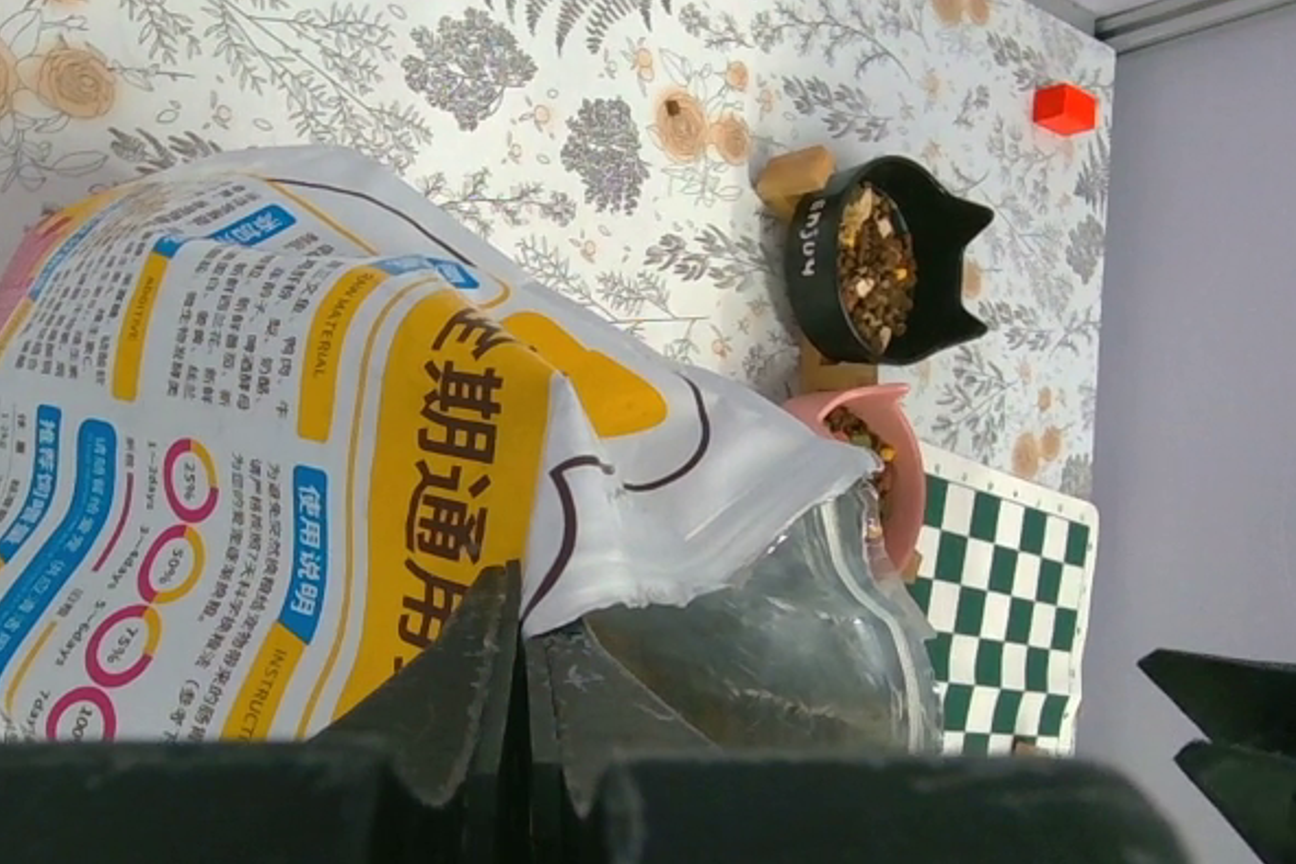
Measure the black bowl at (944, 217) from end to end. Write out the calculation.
Physical size: about 12.4 cm
Endpoints: (883, 361), (893, 158)
Size in pixels = sqrt((893 - 883)^2 + (361 - 158)^2) = 203 px
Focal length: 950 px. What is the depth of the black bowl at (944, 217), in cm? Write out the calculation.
Distance from the camera = focal length * physical size / size in pixels = 950 * 12.4 / 203 = 58.0 cm
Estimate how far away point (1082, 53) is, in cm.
78.5
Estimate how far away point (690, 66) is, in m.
0.539
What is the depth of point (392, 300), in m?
0.170
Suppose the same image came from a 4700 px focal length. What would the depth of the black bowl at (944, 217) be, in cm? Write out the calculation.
Distance from the camera = focal length * physical size / size in pixels = 4700 * 12.4 / 203 = 287.1 cm
